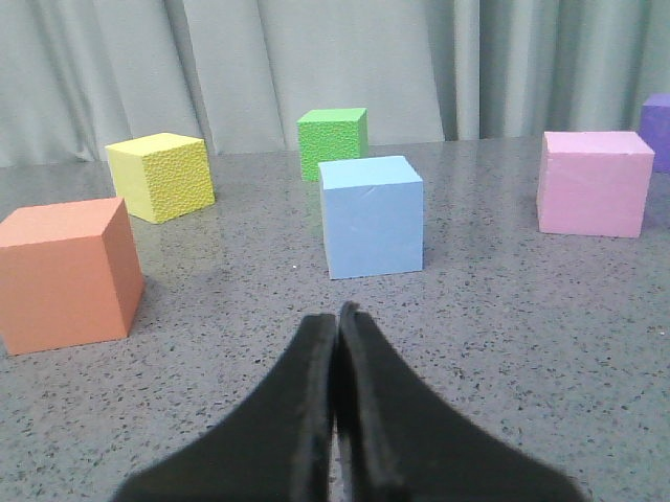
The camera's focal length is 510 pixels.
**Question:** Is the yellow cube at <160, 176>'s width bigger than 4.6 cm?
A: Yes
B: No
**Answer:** A

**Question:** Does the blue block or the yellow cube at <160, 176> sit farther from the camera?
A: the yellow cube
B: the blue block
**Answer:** A

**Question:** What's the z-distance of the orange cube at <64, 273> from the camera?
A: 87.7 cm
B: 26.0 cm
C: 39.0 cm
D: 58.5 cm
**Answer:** B

